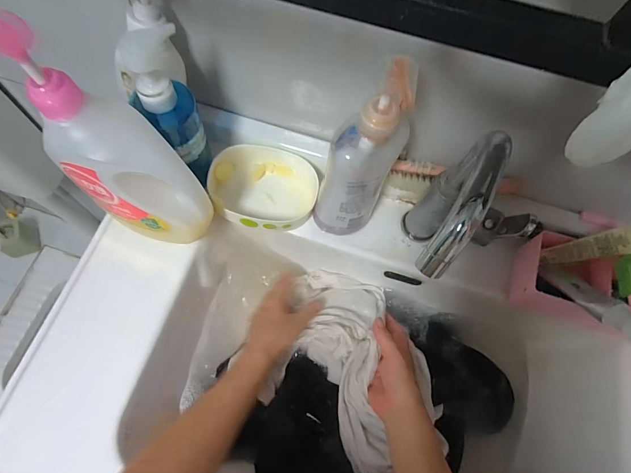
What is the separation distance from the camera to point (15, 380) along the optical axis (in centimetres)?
35.1

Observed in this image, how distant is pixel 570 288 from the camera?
400 millimetres

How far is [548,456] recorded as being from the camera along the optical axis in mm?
448

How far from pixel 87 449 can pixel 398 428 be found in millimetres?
386

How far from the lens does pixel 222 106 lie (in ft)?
1.573

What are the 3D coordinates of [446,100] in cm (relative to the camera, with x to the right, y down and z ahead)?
(13.4, -13.9, 37.7)

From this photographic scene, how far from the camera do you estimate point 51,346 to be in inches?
15.05

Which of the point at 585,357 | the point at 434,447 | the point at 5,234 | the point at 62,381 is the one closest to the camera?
the point at 434,447

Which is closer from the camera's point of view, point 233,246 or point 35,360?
point 35,360

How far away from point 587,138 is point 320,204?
0.920 ft

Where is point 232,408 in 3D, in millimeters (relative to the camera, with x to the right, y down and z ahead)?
(-82, 169, 325)

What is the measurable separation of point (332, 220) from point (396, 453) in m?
0.270

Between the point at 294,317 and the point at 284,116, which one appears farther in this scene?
the point at 284,116

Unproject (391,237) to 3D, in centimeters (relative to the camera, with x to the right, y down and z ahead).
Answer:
(10.2, 0.3, 48.2)

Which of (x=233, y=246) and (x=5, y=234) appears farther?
(x=5, y=234)

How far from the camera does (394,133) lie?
335mm

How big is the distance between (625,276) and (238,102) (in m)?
0.506

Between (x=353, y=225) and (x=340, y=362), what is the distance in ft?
0.604

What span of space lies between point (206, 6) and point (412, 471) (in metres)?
0.509

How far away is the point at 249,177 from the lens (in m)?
0.480

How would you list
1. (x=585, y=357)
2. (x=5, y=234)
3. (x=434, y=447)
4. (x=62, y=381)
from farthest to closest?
(x=5, y=234), (x=585, y=357), (x=62, y=381), (x=434, y=447)

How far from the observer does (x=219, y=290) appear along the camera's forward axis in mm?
486

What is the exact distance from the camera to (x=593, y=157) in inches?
7.94
